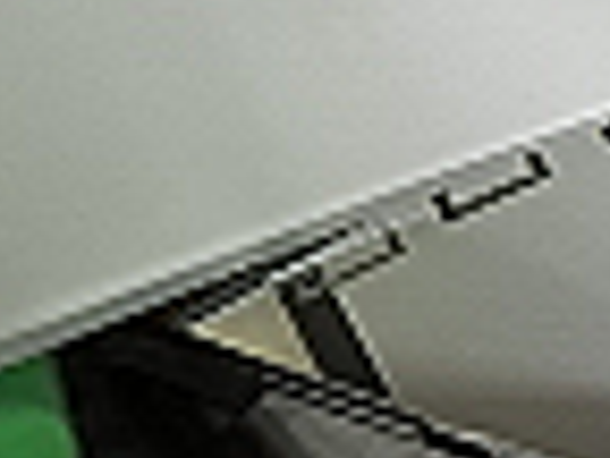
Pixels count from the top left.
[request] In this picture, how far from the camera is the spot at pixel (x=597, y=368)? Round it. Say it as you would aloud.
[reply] One hundred one centimetres
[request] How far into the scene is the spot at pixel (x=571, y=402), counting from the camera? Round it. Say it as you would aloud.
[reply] One hundred five centimetres
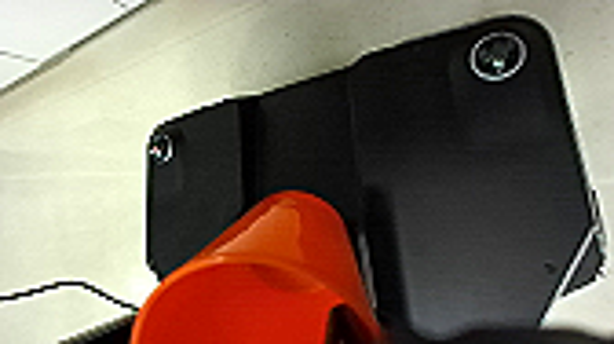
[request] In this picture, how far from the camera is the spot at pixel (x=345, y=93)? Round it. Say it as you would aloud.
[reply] Forty-nine centimetres
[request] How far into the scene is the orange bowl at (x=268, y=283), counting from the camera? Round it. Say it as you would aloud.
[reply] Eighteen centimetres
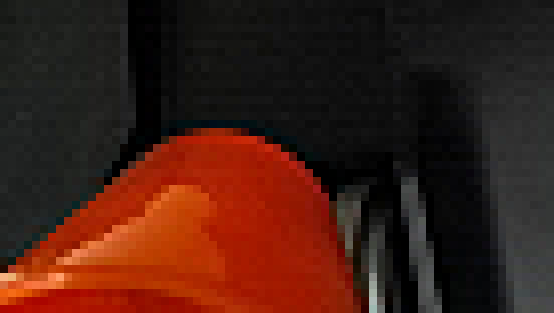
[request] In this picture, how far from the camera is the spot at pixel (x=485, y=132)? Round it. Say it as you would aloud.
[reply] Thirty-nine centimetres
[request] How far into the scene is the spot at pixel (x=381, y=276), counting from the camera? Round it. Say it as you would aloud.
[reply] Thirty-five centimetres
